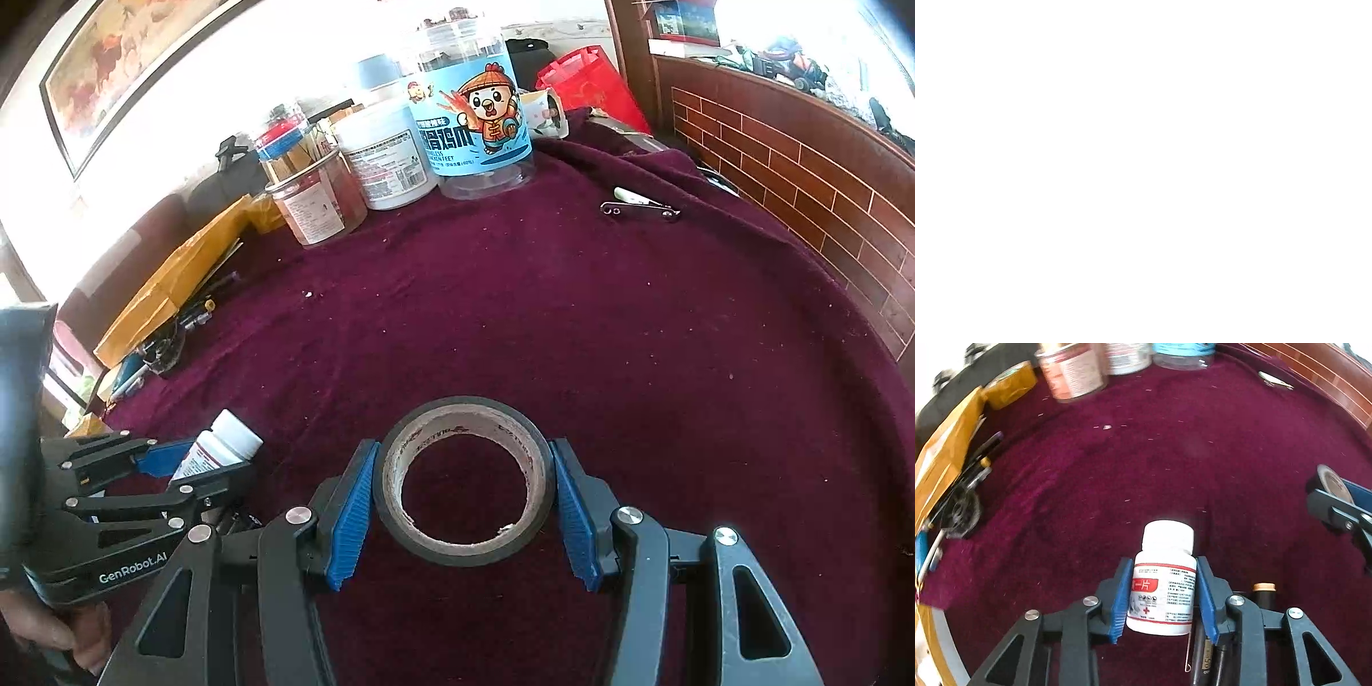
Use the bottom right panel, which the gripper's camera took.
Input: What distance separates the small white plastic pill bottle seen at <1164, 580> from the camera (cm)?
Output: 9.3 centimetres
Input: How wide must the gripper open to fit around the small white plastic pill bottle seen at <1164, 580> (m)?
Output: 0.032 metres
